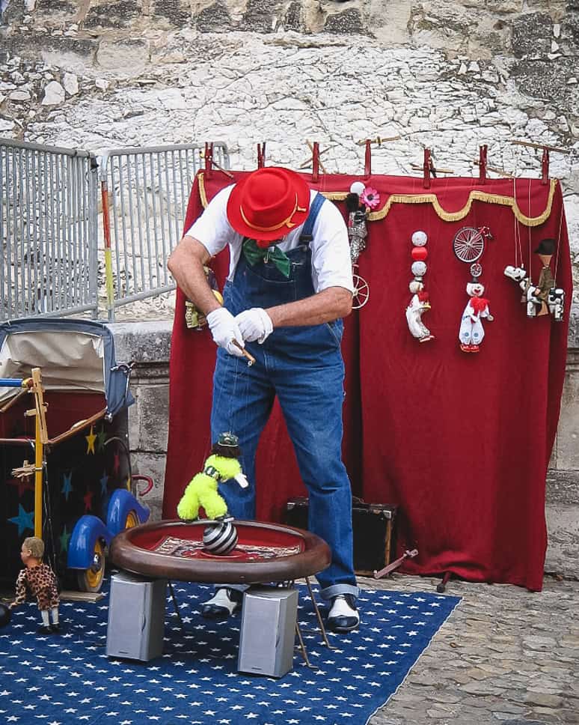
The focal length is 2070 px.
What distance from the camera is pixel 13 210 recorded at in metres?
10.6

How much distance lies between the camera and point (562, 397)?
386 inches

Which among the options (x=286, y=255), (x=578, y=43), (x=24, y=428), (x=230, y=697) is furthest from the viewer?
(x=578, y=43)

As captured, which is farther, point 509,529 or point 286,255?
point 509,529

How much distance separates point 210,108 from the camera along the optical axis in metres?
15.8

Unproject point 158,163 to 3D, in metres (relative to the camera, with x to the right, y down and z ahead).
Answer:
(-0.85, -1.29, 13.44)

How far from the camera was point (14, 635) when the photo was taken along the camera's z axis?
7639mm

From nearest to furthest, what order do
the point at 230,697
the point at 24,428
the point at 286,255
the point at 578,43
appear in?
the point at 230,697 < the point at 286,255 < the point at 24,428 < the point at 578,43

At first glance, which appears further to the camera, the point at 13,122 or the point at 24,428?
the point at 13,122

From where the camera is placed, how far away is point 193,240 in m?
7.87

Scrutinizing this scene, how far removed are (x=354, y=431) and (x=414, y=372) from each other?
55 centimetres

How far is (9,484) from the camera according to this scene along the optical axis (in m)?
8.37

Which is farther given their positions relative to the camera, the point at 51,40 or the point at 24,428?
the point at 51,40

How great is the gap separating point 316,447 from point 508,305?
1.78m

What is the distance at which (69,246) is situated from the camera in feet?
39.1

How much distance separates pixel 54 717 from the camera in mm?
6051

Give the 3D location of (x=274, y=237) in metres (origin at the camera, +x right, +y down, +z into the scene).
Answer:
(-0.06, -0.45, 7.45)

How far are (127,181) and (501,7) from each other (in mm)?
3595

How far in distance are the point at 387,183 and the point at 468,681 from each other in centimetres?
324

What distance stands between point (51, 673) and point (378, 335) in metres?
3.28

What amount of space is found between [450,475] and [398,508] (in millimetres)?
326

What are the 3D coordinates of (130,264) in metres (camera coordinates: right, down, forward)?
(-1.04, -0.64, 13.53)

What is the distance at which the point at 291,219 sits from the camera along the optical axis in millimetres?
7466
